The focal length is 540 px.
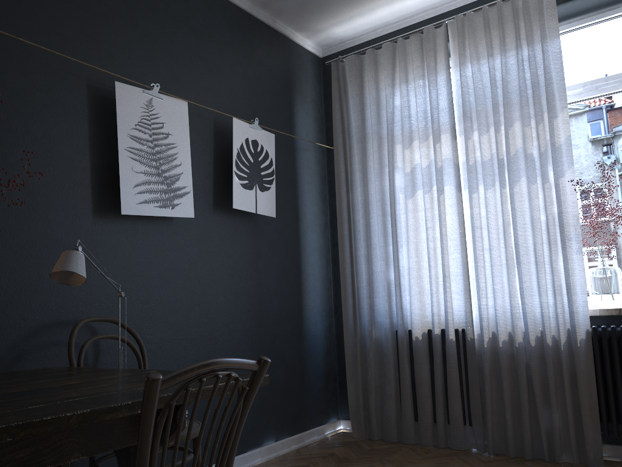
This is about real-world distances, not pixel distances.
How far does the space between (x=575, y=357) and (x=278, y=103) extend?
2.52 meters

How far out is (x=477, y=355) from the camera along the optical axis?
10.9 ft

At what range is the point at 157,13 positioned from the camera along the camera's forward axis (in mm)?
3025

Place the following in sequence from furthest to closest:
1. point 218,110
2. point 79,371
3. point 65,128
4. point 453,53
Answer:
point 453,53 > point 218,110 > point 65,128 > point 79,371

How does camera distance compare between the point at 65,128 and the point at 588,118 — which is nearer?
the point at 65,128

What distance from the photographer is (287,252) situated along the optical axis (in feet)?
12.4

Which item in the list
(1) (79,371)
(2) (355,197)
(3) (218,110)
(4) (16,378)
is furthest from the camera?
(2) (355,197)

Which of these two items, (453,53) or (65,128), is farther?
(453,53)

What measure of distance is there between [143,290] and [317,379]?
1641 mm

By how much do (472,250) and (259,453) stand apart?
1811mm

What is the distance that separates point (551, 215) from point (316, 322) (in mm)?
1763

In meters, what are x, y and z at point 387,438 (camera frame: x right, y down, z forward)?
(0.51, 1.32, 3.62)

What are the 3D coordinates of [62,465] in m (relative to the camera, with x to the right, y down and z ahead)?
(-0.82, 0.74, 1.79)

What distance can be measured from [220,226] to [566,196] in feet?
6.61

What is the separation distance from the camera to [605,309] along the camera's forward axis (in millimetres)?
3046

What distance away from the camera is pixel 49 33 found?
2479 millimetres

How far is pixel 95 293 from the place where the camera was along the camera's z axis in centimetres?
253

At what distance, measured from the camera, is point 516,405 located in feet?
10.4

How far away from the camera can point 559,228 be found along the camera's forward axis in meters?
3.07

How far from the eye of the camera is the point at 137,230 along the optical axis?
276 cm

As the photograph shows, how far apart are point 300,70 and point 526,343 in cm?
255

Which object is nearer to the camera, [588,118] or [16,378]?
[16,378]

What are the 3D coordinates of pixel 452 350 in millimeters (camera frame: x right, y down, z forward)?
(891, 681, 3385)
